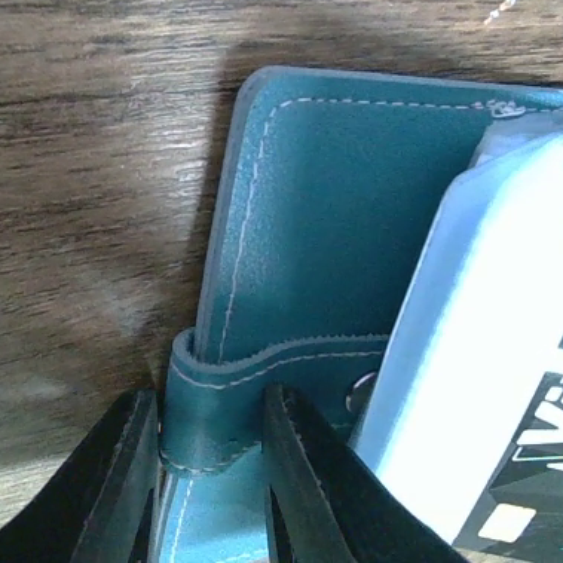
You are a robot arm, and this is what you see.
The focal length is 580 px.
Query: Working left-to-right across the frame, which of the white pocket leaf seen at (499,294) and the little teal strap seen at (210,407) gets handled last, the white pocket leaf seen at (499,294) or the little teal strap seen at (210,407)?
Result: the white pocket leaf
Query: A curtain is lowered over the photo from its top edge. Which of the white pocket leaf seen at (499,294) or the little teal strap seen at (210,407) gets covered first?
Result: the white pocket leaf
Query: Slicing the image top to bottom at a point between the little teal strap seen at (210,407) and the white pocket leaf seen at (499,294), would the white pocket leaf seen at (499,294) be in the left or right half?
Result: right
